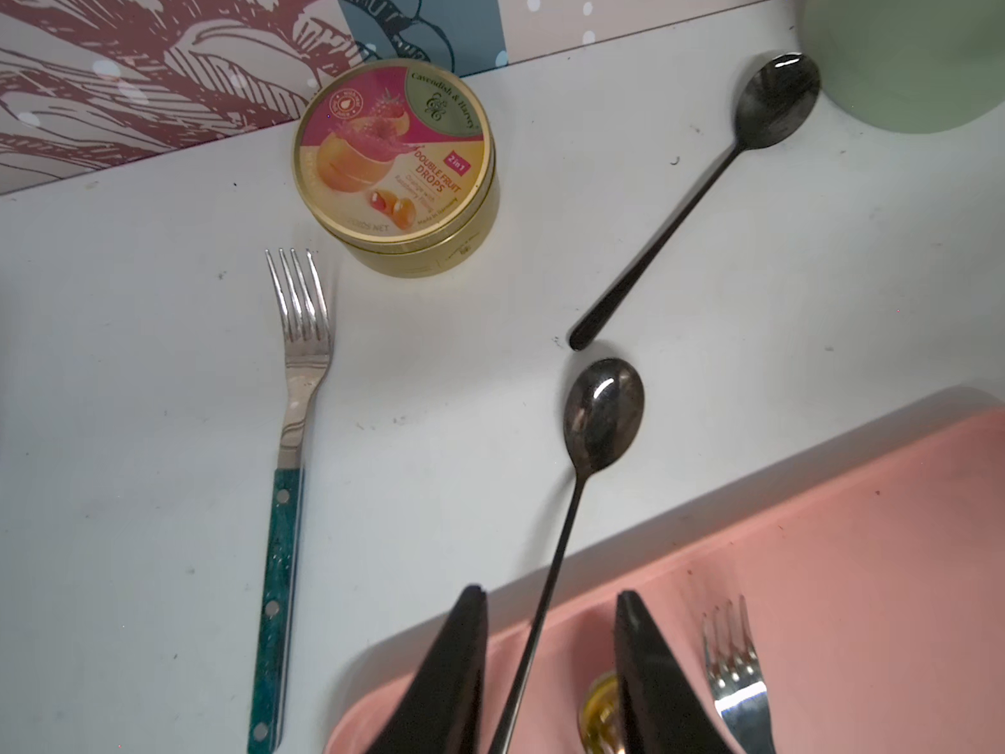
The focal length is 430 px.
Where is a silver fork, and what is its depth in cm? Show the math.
Location: (730, 656)
Edge pixels: (710, 686), (761, 673)
Size in the image = √((761 − 710)² + (686 − 673)²) = 53 px
Physical size ≈ 2.4 cm
Distance from the camera = focal length × physical size ÷ size in the image = 430 × 2.4 ÷ 53 = 19.5 cm
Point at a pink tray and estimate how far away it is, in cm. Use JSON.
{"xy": [965, 619], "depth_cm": 20.3}
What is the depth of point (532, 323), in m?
0.234
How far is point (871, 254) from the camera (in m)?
0.245
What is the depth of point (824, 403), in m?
0.227
